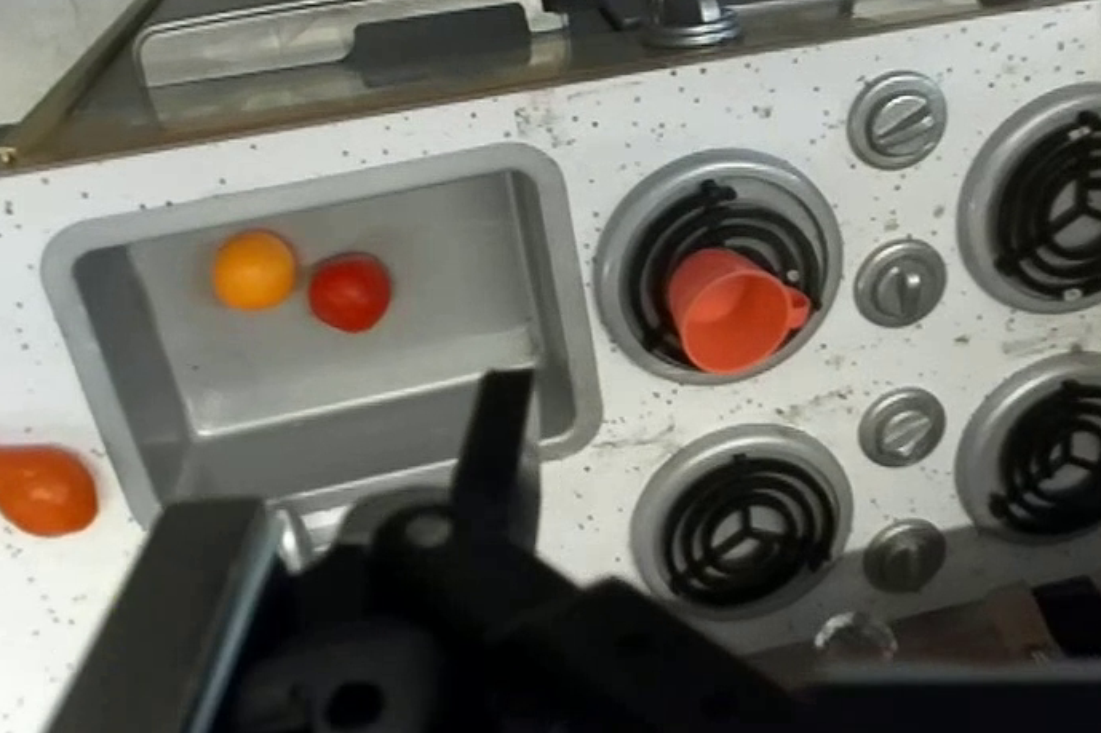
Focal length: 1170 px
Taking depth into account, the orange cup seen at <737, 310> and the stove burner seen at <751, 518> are 0.150 m apart.
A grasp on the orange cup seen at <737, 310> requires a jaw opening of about 0.062 m.
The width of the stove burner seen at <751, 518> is 0.104 m.
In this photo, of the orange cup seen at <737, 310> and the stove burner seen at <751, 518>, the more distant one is the stove burner.
